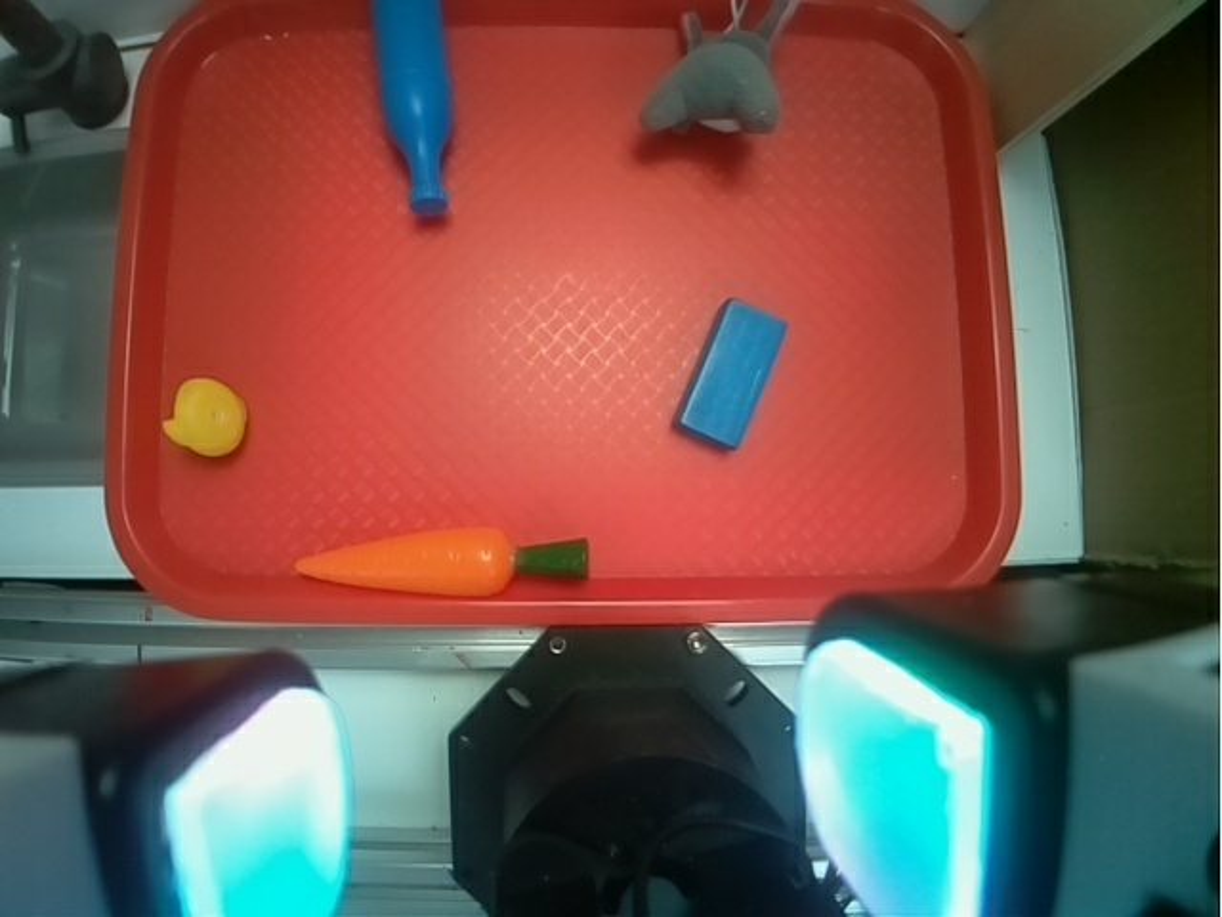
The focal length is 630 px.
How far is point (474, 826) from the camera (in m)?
0.245
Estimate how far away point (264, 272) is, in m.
0.273
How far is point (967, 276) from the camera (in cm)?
27.5
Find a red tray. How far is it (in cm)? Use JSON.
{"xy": [556, 383], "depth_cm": 27.3}
